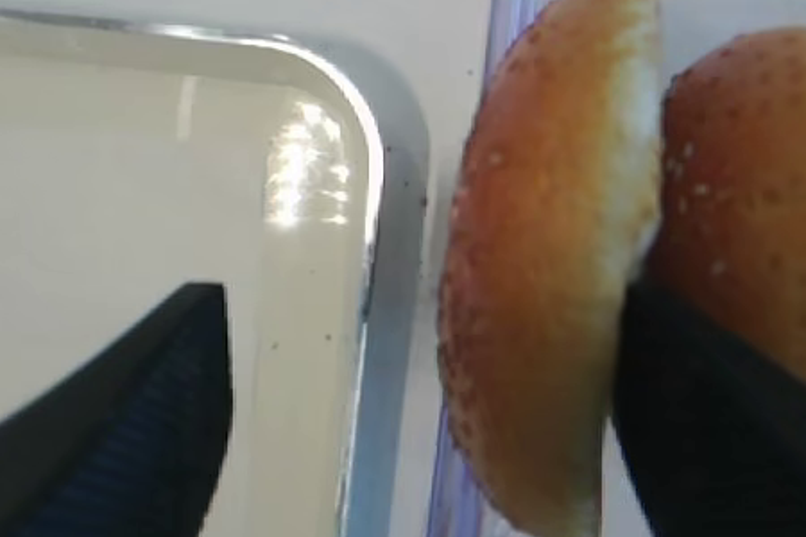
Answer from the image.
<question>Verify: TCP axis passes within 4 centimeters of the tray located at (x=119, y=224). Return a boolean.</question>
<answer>false</answer>
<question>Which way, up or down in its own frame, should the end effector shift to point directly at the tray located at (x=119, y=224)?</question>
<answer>down</answer>
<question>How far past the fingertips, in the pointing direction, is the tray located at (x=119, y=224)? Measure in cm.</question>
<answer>9.8 centimeters</answer>
